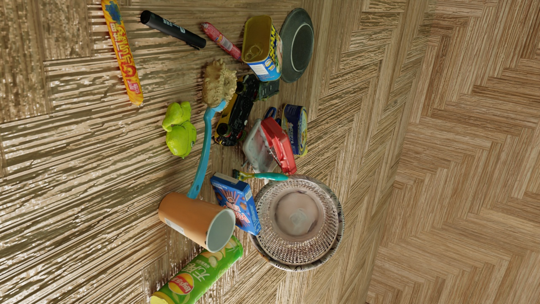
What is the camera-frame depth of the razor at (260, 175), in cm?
88.3
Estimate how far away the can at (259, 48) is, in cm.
76.4
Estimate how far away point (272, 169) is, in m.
1.01
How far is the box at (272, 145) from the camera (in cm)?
87.8
